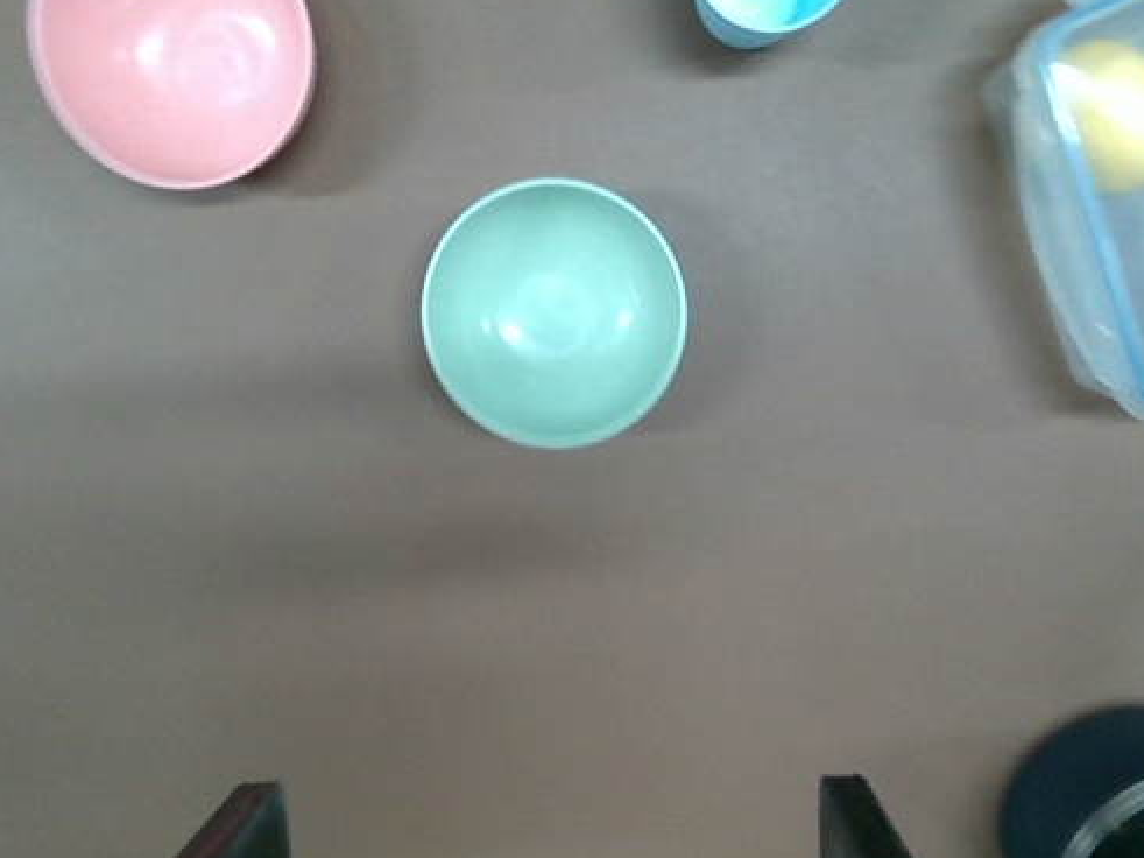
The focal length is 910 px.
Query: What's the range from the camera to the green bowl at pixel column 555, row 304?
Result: The depth of the green bowl at pixel column 555, row 304 is 502 millimeters.
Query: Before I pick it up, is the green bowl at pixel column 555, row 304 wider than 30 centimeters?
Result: No
